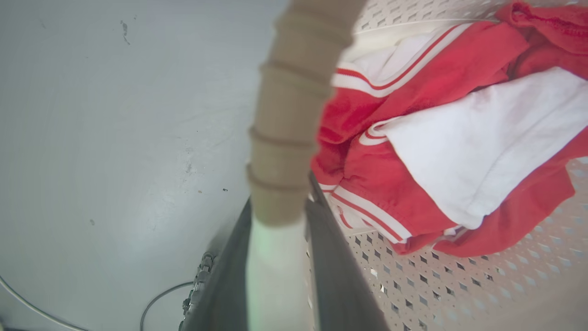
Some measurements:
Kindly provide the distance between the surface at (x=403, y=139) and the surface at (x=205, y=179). about 408 mm
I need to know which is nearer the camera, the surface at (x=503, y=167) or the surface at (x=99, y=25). the surface at (x=503, y=167)
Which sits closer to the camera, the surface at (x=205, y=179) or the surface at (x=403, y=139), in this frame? the surface at (x=403, y=139)
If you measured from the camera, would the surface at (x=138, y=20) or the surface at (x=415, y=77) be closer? the surface at (x=415, y=77)
